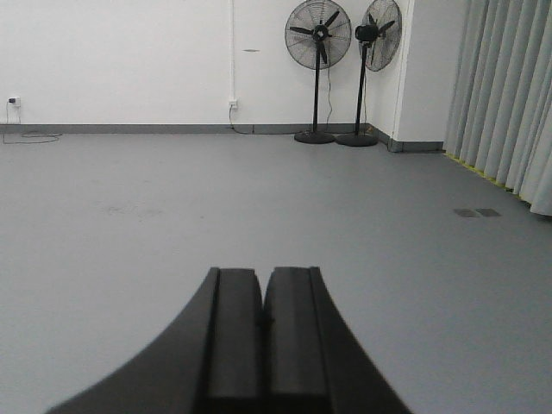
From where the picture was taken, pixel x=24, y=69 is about 3.88 m away.
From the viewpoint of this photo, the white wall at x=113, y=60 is 3.88 m away.
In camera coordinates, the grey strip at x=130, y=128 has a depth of 4.12 m.
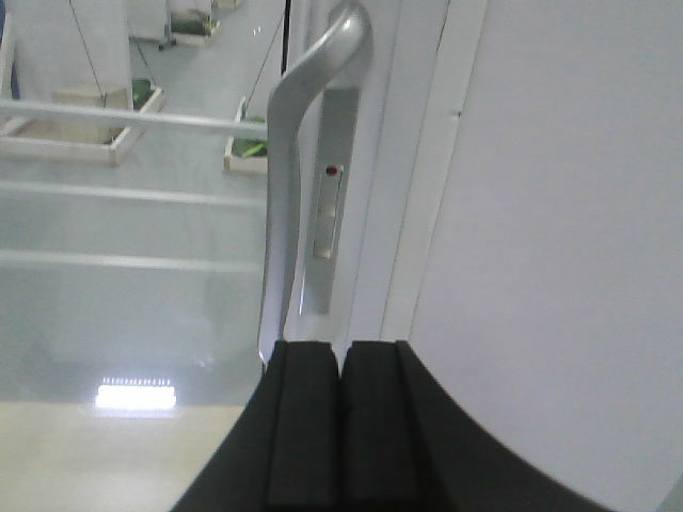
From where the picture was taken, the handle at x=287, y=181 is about 0.39 m away.
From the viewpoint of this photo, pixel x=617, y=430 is 0.62 m away.
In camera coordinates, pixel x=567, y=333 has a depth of 0.54 m.
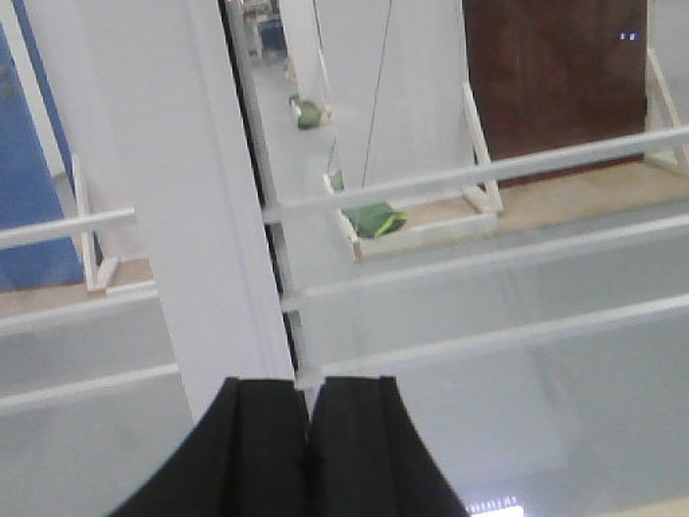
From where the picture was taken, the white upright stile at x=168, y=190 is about 0.41 m away.
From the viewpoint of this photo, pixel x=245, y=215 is 0.42 m away.
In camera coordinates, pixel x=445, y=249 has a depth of 0.45 m.
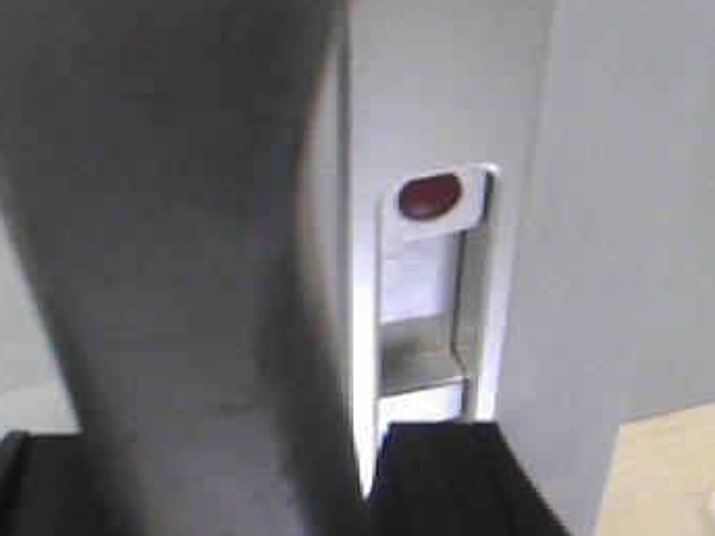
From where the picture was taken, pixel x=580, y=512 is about 0.21 m away.
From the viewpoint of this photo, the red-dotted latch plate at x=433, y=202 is 0.14 m away.
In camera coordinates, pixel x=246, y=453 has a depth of 0.09 m.
